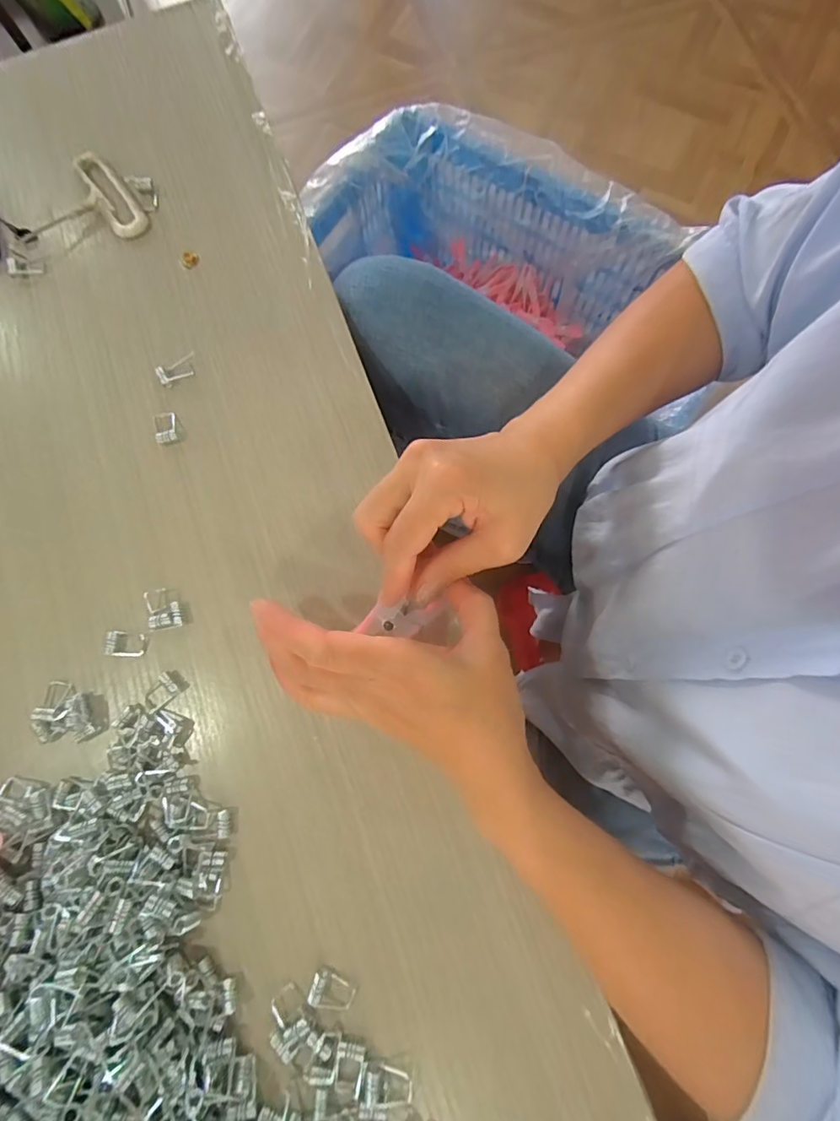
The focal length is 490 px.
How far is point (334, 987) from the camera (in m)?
0.256
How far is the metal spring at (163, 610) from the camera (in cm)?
29.9
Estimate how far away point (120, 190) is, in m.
0.357
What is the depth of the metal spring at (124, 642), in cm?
29.5
